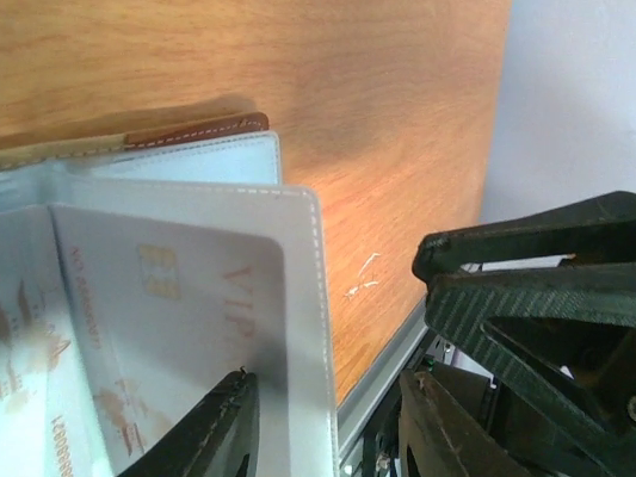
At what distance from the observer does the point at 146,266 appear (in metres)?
0.09

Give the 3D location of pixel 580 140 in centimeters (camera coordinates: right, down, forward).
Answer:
(31.8, -11.9, 55.3)

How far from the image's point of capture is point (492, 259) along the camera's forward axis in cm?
14.6

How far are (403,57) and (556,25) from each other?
370mm

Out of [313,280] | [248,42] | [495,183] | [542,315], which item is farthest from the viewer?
[495,183]

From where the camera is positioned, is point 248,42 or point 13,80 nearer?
point 13,80

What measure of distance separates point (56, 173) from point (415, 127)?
0.26 metres

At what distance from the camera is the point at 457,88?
0.39 m

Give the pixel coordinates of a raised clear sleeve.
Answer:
(301,260)

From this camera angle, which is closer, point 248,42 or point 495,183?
point 248,42

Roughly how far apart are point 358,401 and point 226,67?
249 millimetres

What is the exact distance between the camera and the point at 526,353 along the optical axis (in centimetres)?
13.3

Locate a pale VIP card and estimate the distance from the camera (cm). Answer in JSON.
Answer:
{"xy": [176, 308], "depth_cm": 9.3}

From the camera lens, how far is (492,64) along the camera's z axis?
49.0cm

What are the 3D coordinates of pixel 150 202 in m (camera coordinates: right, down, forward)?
(-0.031, -0.007, 0.087)

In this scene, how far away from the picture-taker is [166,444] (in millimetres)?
65

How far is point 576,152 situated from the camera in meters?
0.56

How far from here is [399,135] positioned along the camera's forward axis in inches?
11.35
